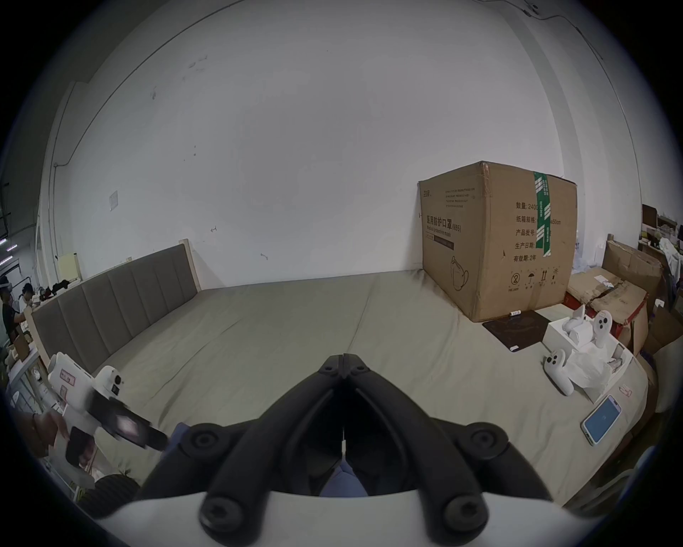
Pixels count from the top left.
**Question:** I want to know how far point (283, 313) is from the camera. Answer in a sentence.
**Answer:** The distance between the camera and point (283, 313) comes out to 78.5 cm.

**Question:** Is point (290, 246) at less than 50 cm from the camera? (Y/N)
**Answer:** N

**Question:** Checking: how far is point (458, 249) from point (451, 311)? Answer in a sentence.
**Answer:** Taking depth into account, point (458, 249) and point (451, 311) are 22.6 cm apart.

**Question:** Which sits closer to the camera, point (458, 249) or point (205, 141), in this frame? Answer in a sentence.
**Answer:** Looking at point (458, 249) and point (205, 141), the camera sits closer to point (458, 249).

